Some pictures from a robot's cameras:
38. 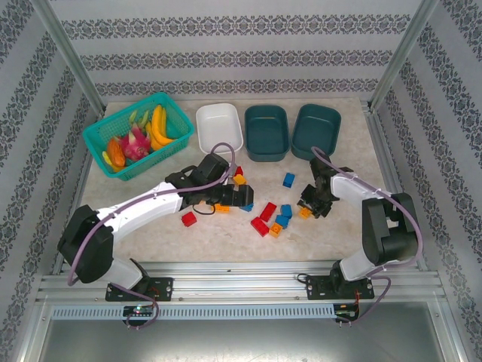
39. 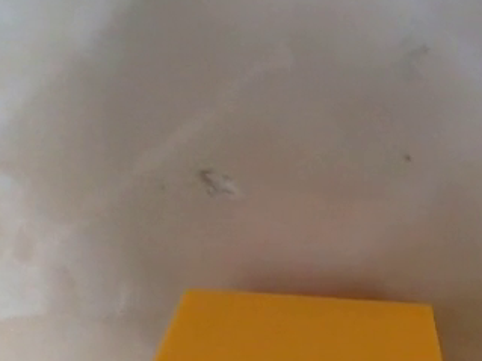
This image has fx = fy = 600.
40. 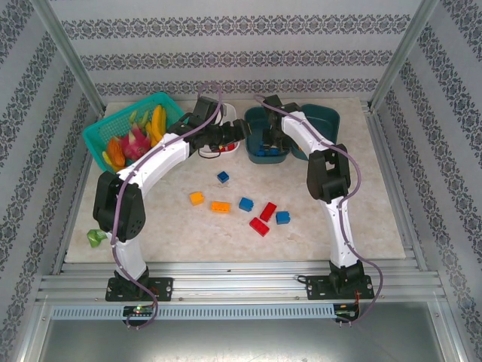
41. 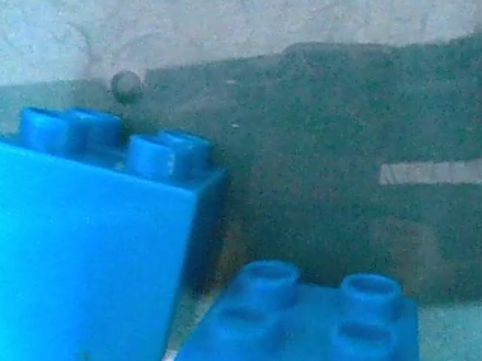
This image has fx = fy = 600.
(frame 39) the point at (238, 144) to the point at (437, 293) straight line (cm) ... 3
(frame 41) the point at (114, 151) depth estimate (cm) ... 9
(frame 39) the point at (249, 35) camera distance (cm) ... 7
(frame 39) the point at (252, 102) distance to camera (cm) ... 8
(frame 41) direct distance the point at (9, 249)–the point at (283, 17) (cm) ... 6
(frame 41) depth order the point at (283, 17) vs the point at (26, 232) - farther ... point at (283, 17)
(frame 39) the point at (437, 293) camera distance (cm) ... 8
